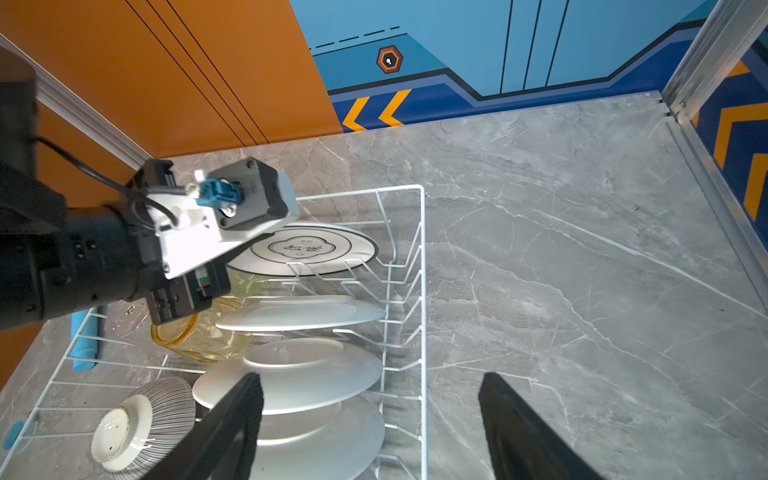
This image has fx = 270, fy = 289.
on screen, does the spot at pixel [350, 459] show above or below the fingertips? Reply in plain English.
In the picture, the spot at pixel [350, 459] is below the fingertips.
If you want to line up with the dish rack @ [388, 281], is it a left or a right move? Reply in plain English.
Relative to my fingers, the dish rack is on my right.
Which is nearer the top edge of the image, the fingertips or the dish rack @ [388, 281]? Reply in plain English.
The dish rack @ [388, 281] is nearer the top of the image than the fingertips.
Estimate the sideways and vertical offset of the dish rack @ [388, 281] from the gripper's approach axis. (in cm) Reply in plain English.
To center the dish rack @ [388, 281] on the tool axis, the gripper moves 2.2 cm to the right and 14.6 cm down.
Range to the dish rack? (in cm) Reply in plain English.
The distance from the camera to the dish rack is 38.8 cm.
